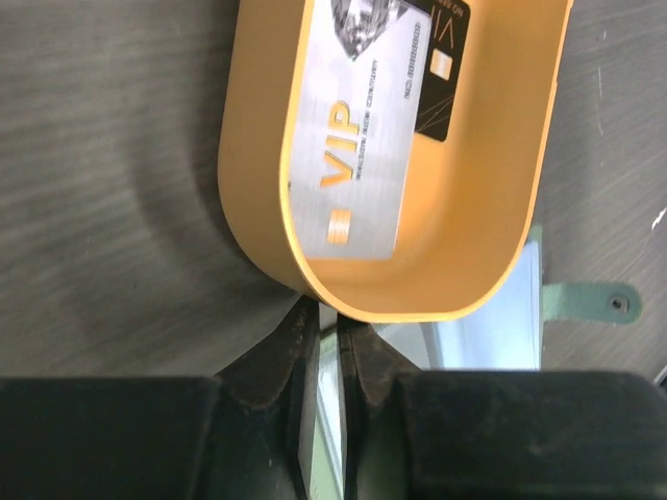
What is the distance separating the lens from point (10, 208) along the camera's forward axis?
0.10m

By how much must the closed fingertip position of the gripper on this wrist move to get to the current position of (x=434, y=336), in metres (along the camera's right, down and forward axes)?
(0.045, 0.018, 0.040)

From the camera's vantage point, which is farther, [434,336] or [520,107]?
[434,336]

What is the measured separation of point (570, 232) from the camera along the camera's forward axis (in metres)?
0.26

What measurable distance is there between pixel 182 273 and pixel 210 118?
1.77 inches

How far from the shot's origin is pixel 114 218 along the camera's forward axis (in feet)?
0.38

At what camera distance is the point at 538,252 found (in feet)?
0.77

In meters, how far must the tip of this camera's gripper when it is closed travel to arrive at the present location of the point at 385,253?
0.03

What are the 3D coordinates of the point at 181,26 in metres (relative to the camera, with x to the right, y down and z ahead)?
(-0.040, -0.059, 0.119)

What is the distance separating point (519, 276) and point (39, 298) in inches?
7.85

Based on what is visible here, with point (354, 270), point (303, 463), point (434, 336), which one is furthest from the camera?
point (434, 336)

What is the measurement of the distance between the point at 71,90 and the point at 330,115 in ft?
0.23

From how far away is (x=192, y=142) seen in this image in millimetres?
126

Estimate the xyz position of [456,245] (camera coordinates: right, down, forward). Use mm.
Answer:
(46, -2, 166)

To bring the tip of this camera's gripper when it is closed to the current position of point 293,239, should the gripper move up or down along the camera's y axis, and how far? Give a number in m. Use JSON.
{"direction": "up", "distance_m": 0.021}

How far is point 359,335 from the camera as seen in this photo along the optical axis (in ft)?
0.35

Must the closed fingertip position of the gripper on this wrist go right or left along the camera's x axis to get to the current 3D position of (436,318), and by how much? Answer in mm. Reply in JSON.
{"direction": "right", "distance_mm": 33}

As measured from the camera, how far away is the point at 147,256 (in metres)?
0.12

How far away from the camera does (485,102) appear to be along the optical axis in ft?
0.56

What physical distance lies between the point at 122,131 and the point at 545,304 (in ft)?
0.75

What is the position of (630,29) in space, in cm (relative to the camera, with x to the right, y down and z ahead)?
(17.7, -13.2, 26.7)

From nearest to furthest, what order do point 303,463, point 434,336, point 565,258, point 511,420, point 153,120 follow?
point 511,420
point 303,463
point 153,120
point 434,336
point 565,258

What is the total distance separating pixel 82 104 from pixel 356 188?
0.265 ft

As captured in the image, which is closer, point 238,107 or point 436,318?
point 238,107

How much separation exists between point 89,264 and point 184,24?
0.223 ft

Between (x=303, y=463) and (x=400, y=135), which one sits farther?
(x=400, y=135)

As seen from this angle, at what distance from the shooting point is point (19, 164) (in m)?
0.10
